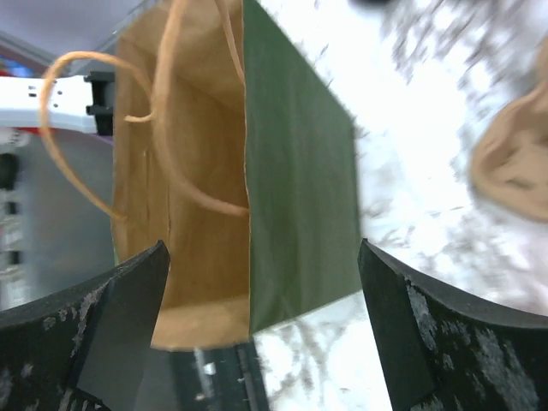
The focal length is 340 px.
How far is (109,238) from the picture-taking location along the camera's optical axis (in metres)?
0.621

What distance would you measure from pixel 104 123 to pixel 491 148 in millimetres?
460

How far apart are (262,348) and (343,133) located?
30.7 centimetres

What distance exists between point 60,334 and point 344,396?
1.356 feet

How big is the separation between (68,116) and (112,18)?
1.200ft

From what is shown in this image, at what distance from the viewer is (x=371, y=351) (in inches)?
15.81

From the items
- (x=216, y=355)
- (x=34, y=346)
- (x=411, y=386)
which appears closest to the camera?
(x=34, y=346)

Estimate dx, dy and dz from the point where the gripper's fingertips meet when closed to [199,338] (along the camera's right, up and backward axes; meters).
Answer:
(-0.041, -0.060, -0.055)

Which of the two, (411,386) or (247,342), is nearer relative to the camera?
(411,386)

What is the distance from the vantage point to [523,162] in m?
0.338

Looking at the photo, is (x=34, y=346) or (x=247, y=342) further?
(x=247, y=342)

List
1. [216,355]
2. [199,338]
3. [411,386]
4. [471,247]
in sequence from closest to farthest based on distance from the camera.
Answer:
[411,386]
[199,338]
[471,247]
[216,355]

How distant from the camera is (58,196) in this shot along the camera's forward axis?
27.89 inches

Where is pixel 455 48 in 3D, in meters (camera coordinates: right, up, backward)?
(0.213, 0.189, -0.395)

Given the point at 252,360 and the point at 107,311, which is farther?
the point at 252,360

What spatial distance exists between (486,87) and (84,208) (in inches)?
27.46

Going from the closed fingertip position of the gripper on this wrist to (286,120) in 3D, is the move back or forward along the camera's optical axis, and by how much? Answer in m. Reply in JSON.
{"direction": "forward", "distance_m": 0.081}

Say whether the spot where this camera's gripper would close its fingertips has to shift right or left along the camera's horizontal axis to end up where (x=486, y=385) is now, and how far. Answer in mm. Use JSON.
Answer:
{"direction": "right", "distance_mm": 46}

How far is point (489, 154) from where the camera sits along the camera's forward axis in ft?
1.049

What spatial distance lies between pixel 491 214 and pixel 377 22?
28.3 centimetres

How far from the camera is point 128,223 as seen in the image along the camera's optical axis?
0.230 m

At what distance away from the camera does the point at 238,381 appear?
476 mm

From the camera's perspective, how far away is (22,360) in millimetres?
63

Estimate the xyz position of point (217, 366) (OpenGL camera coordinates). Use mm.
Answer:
(-88, -234, -494)

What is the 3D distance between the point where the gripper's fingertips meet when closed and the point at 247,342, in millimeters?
373

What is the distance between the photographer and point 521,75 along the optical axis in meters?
0.362

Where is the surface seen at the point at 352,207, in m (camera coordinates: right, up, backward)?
(0.086, 0.000, -0.383)
